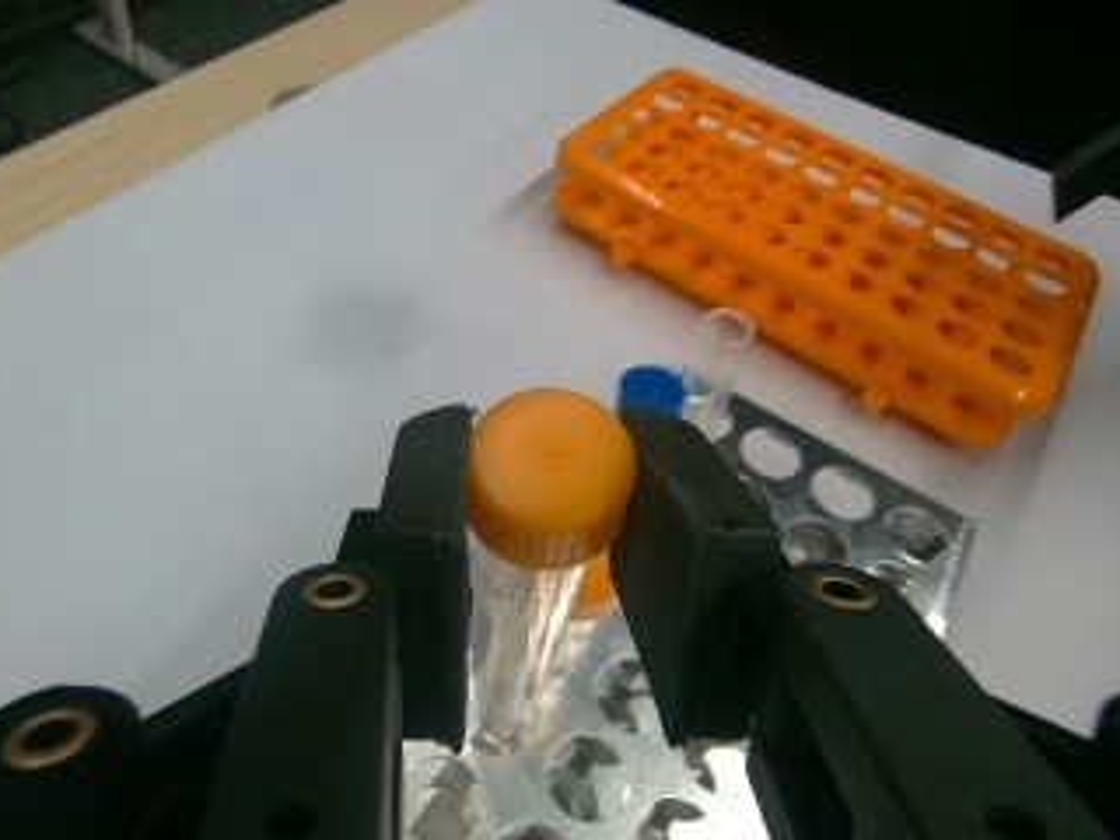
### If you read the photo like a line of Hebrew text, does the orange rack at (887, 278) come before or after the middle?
before

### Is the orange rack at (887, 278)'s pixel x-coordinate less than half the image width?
no

